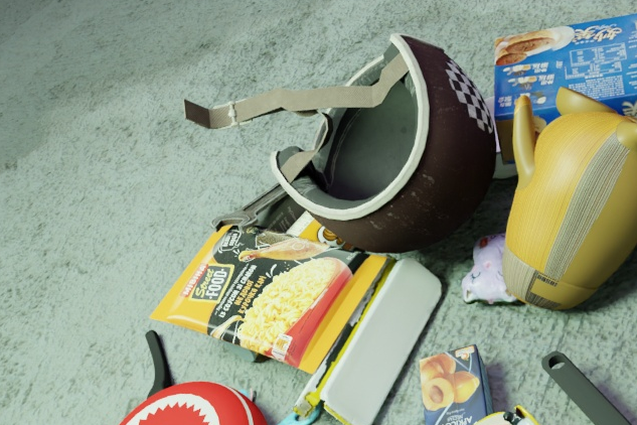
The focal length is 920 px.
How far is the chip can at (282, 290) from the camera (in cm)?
108.8
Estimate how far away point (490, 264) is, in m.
0.970
